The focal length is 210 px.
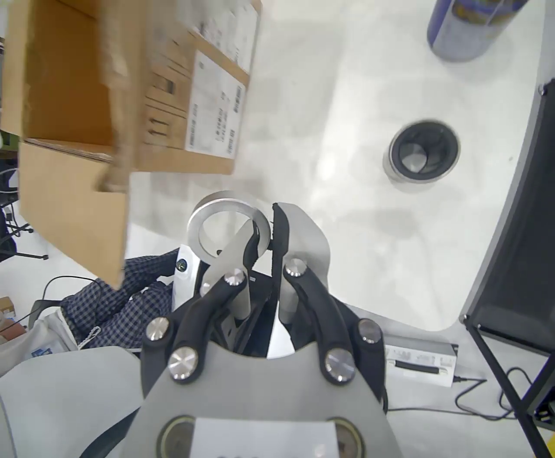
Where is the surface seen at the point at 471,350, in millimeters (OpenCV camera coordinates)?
(750, 494, 688)

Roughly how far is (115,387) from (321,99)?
50.4 cm

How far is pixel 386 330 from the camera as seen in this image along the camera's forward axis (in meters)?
0.796

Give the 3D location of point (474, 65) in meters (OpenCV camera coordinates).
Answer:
(0.204, -0.153, 0.183)

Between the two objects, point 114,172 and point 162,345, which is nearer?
point 162,345

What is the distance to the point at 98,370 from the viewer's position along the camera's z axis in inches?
11.98

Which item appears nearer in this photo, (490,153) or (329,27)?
(490,153)

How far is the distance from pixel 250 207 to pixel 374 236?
7.68 inches

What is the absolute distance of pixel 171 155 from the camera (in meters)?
0.208

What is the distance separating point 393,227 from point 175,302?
2.592 feet

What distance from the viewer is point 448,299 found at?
22.8 cm

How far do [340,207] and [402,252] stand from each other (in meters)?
0.091

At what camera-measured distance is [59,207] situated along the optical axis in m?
0.232

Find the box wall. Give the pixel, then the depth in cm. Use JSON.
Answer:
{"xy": [212, 113], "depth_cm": 24.3}

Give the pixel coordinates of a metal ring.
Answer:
[212, 216]

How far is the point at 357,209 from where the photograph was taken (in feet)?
0.840

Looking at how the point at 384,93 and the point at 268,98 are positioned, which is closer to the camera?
the point at 384,93

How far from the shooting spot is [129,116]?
0.523 ft

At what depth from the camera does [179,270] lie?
72.5 cm
